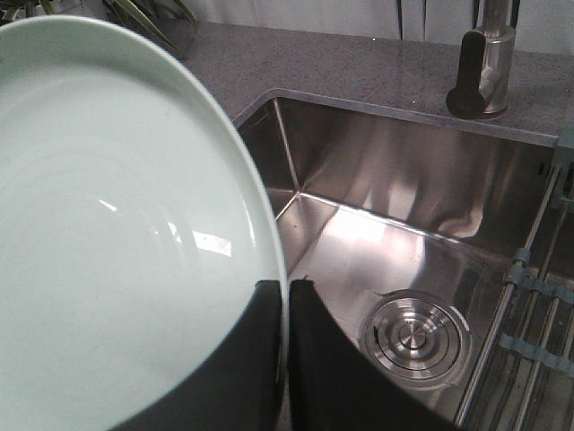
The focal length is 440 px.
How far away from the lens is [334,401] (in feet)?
0.213

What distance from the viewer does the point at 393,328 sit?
57.9 centimetres

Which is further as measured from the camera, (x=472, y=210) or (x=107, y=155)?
(x=472, y=210)

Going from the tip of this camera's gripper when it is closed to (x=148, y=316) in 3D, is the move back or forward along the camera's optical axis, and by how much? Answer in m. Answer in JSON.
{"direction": "forward", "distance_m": 0.030}

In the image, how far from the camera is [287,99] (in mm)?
656

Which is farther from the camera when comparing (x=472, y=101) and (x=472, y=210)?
(x=472, y=210)

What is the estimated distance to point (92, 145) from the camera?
0.161 m

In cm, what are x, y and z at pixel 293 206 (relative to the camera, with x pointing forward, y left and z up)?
(76.8, -1.1, -1.0)

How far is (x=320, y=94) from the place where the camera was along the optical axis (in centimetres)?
62.2

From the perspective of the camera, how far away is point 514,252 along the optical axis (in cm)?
59.7

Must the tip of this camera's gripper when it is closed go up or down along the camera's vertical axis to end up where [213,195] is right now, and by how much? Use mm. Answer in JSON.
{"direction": "up", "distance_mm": 32}

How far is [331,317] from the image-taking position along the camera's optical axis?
9.5 centimetres

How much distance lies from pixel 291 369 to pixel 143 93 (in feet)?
0.347

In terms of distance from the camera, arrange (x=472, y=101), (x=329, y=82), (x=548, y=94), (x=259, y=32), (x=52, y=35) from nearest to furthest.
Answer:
(x=52, y=35) < (x=472, y=101) < (x=548, y=94) < (x=329, y=82) < (x=259, y=32)

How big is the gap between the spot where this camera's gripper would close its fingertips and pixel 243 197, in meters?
0.045

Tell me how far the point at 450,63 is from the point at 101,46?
565mm

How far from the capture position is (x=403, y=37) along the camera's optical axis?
0.686m

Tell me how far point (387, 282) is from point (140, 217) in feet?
1.706

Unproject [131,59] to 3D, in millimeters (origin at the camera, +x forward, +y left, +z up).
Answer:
(146, 51, 46)

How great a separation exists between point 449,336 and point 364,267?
0.149m

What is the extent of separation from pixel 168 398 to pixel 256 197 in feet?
0.284

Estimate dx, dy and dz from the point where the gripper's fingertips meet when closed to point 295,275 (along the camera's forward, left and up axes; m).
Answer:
(0.545, -0.012, -0.083)

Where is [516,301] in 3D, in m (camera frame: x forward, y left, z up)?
(0.366, -0.187, -0.083)

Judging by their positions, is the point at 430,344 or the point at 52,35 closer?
the point at 52,35

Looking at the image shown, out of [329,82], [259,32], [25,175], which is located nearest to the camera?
[25,175]

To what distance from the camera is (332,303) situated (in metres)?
0.621

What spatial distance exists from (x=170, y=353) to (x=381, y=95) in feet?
1.672
